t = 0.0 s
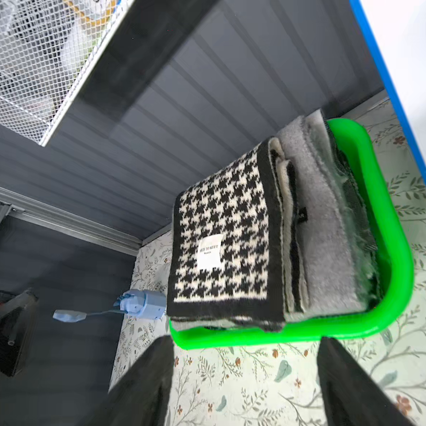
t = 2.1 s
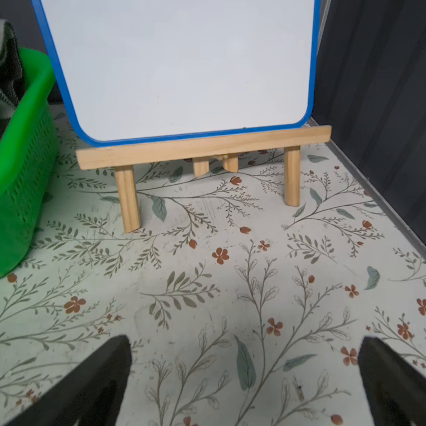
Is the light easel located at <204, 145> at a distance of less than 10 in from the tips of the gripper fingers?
yes
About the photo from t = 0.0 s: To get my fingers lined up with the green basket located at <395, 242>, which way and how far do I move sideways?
5.6 in right
